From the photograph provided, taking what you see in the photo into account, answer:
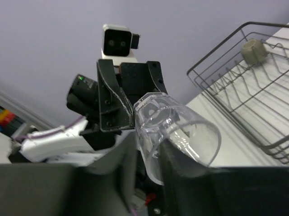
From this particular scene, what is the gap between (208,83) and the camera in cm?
64.9

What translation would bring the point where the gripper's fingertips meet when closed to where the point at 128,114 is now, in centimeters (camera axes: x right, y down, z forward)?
(-1.8, -1.4, 2.9)

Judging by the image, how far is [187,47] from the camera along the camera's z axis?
0.627 meters

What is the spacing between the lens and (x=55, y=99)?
0.659 meters

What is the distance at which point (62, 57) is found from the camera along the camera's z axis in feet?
1.933

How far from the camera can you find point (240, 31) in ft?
2.021

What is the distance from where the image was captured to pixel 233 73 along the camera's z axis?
0.615m

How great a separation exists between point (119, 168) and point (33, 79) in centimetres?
67.8

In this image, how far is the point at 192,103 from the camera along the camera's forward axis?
67.4cm

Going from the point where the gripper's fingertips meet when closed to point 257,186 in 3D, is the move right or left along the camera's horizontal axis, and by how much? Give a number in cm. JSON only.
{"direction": "right", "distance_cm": 2.1}

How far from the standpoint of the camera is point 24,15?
1.710 feet

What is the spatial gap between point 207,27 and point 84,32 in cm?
41.0

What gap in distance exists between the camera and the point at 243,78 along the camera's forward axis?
1.857ft

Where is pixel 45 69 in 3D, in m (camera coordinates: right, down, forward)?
(-0.349, -0.143, 0.601)

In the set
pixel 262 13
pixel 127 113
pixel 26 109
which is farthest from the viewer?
pixel 26 109

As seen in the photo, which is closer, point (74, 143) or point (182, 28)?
point (74, 143)

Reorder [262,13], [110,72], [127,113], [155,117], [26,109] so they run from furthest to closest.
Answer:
[26,109] > [262,13] > [110,72] > [127,113] > [155,117]

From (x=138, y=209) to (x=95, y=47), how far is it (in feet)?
1.732

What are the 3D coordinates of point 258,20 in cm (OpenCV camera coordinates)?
(38.5, -31.8, 61.1)

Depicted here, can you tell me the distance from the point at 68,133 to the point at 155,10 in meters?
0.449

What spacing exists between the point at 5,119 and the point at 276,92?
291.1cm

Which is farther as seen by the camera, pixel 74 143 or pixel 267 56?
pixel 267 56

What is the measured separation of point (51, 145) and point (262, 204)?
0.444 m

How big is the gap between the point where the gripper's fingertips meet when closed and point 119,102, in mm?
66

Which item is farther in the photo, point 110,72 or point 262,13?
point 262,13

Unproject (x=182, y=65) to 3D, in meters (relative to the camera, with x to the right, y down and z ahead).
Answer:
(0.126, -0.167, 0.658)

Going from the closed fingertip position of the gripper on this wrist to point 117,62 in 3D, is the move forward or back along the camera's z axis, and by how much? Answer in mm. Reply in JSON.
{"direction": "forward", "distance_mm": 112}
